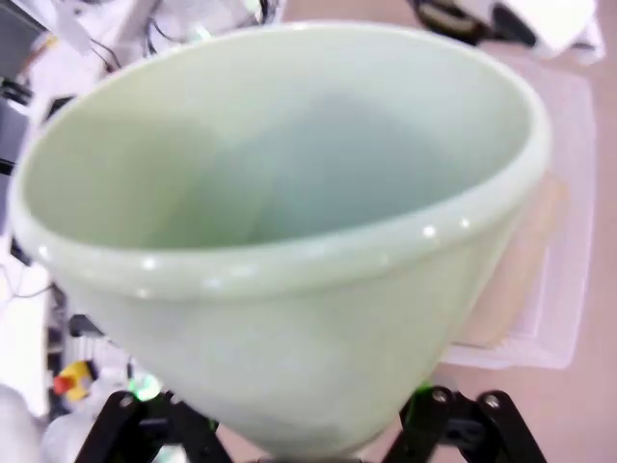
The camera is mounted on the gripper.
Work out how far pixel column 503, row 305 is from the camera's viewpoint.
=> Estimated at 32.5 cm.
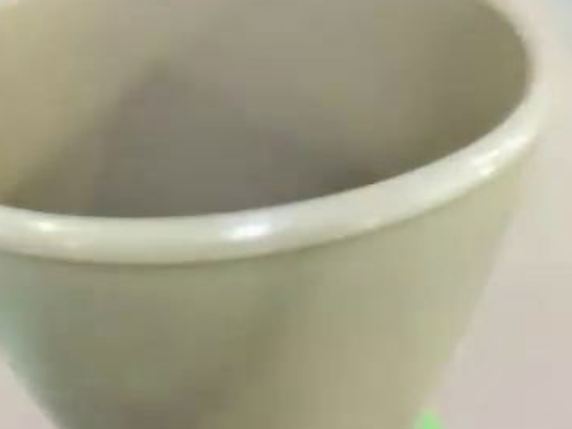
Work out how far pixel column 261, row 228 is from the camera's viewpoint.
=> Estimated at 4.9 cm.
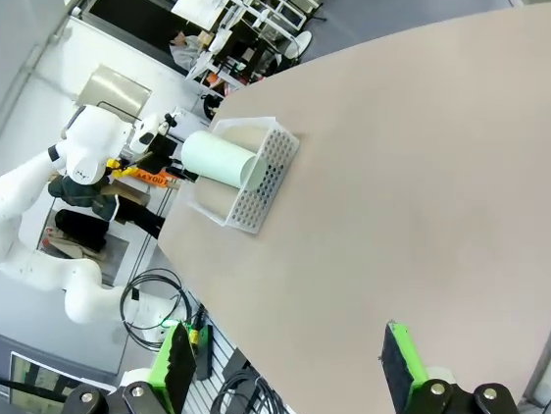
Work out how far pixel column 343, row 160 is from the camera's viewpoint.
=> Estimated at 52.4 cm.
